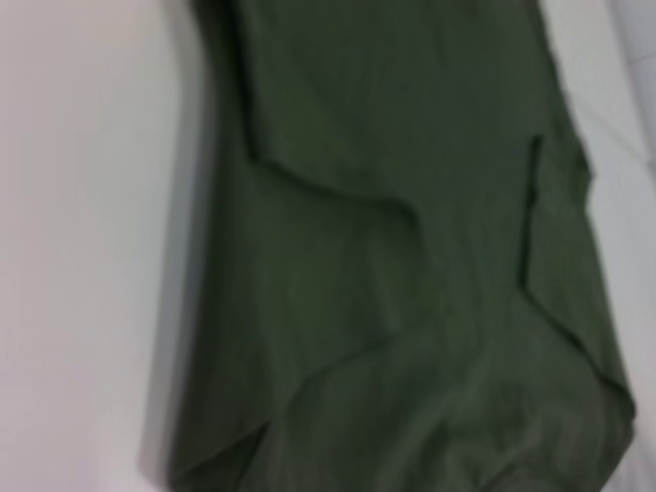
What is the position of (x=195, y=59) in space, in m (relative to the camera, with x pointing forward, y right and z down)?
(0.272, -0.054, -0.082)

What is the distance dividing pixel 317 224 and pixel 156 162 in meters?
0.08

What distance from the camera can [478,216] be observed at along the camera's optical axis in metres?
0.44

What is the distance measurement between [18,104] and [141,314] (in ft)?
0.26

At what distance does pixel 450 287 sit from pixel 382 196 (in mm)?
85

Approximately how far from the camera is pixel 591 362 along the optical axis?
0.51 metres

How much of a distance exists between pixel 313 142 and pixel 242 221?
0.214ft

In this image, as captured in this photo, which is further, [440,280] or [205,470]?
[440,280]

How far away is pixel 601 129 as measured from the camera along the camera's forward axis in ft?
2.48

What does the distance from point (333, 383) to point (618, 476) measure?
14.30 inches

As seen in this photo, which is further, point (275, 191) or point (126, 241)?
point (275, 191)

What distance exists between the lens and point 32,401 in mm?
184

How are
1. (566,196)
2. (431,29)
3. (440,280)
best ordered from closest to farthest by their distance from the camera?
(440,280)
(431,29)
(566,196)

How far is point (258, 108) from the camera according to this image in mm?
270

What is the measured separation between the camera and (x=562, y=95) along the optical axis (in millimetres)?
642

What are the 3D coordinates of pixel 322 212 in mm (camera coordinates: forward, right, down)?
(299, 1, -18)

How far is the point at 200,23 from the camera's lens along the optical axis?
0.28 meters

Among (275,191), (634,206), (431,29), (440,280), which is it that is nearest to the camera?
(275,191)

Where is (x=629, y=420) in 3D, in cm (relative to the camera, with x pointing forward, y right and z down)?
(55.3, 27.1, 15.0)

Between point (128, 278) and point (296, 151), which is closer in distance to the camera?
point (128, 278)

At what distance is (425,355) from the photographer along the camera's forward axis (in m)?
0.34

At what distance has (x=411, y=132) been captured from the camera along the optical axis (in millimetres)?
394

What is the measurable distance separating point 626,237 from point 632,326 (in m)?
0.12
